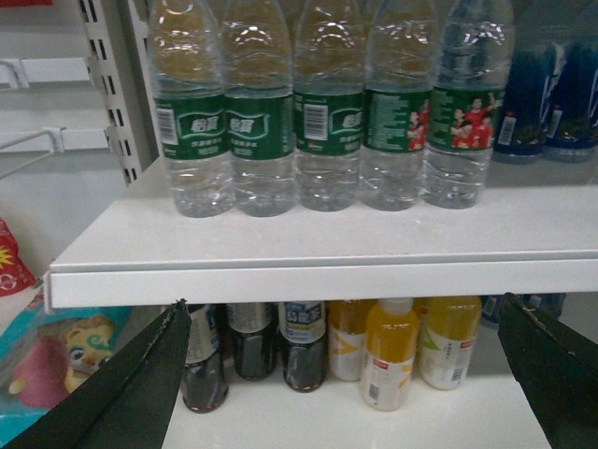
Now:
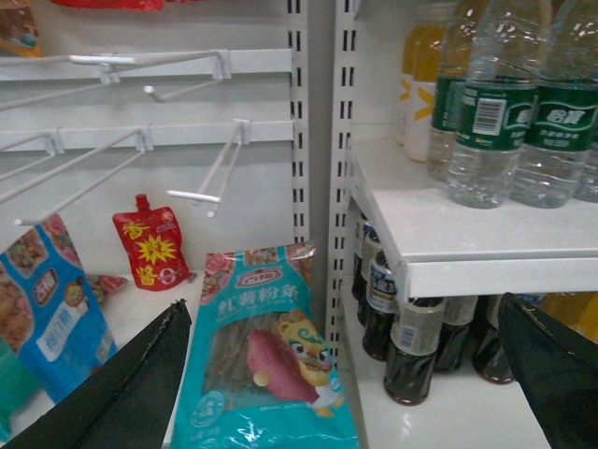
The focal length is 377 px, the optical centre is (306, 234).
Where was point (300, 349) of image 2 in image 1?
[78, 356]
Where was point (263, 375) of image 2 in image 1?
[20, 383]
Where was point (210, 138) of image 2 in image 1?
[23, 146]
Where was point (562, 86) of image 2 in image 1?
[231, 95]
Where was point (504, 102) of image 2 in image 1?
[171, 112]
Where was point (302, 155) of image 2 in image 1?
[132, 162]
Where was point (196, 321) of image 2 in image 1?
[8, 326]
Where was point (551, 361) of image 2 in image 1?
on the gripper
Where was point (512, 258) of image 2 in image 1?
[165, 269]
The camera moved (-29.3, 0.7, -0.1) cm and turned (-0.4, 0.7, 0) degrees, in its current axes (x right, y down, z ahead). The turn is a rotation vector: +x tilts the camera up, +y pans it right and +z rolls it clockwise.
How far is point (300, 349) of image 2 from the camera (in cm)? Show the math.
Same point in image 1: (78, 356)
Lens distortion: small
Without the rotation = (78, 356) rotated by (0.4, -0.7, 0) degrees = (72, 354)
Shift in x = 72 − 300 = -228 px
Pixels from centre = 72 − 306 = -234 px
Depth = (focal length × move right − pixels from centre × move ahead) ÷ shift = (377 × (-29.3) − (-234) × (-0.1)) ÷ (-228) = (-11046.1 − 23.4) ÷ (-228) = -11069.5 ÷ (-228) = 48.6 cm
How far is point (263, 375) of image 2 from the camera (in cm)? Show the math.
Same point in image 1: (20, 383)
Lens distortion: small
Without the rotation = (20, 383) rotated by (0.4, -0.7, 0) degrees = (13, 381)
Shift in x = 13 − 263 = -250 px
Pixels from centre = 13 − 306 = -293 px
Depth = (focal length × move right − pixels from centre × move ahead) ÷ shift = (377 × (-29.3) − (-293) × (-0.1)) ÷ (-250) = (-11046.1 − 29.3) ÷ (-250) = -11075.4 ÷ (-250) = 44.3 cm
